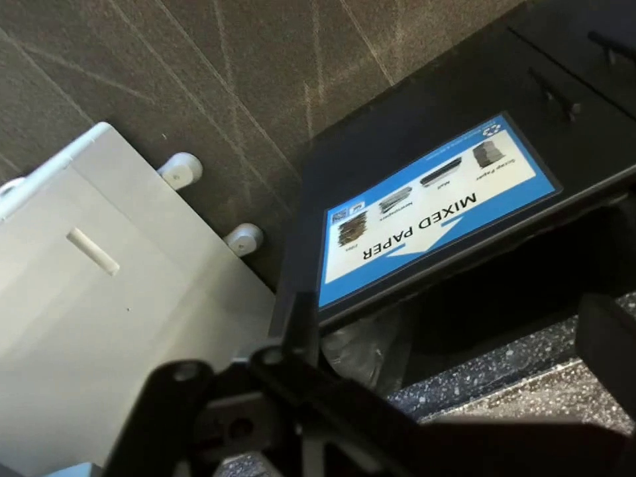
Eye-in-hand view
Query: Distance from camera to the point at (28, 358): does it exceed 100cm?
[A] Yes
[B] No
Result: B
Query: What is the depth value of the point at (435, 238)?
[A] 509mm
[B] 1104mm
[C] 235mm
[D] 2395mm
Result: A
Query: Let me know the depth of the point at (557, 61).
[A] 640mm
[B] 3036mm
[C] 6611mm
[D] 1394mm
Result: A
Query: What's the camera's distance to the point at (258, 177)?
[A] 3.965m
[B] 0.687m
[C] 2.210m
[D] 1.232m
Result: D
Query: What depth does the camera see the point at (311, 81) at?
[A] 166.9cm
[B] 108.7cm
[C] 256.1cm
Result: B
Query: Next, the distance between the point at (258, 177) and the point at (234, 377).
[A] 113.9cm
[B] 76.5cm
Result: A
